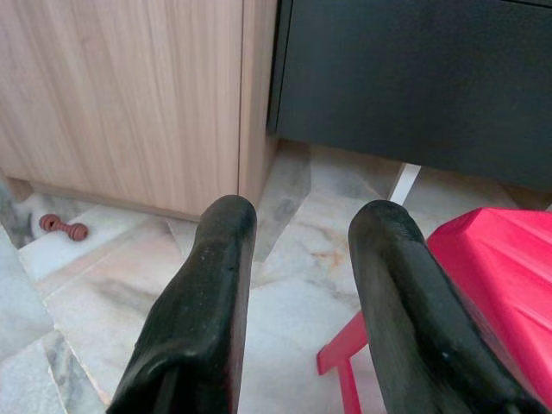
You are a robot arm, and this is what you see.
### the camera and the surface at (58, 189) less than 1 m apart? (Y/N)
Y.

### Could you tell me how far apart the surface at (136, 133) and the surface at (56, 336) really are?
0.410 m.

### The surface at (380, 360) is it farther from camera than the surface at (272, 115)? (Y/N)
N.

### From the viewpoint of this shot, is the surface at (56, 336) under 0.3 m away? (Y/N)
N.

### What depth would a depth sensor at the camera report for the surface at (337, 192)?
1.028 m.

### Please estimate how far the surface at (58, 189) lies from the surface at (380, 360).
0.921 m.

### Would the surface at (136, 133) be more than 1.2 m from the camera in this shot? (Y/N)
N.

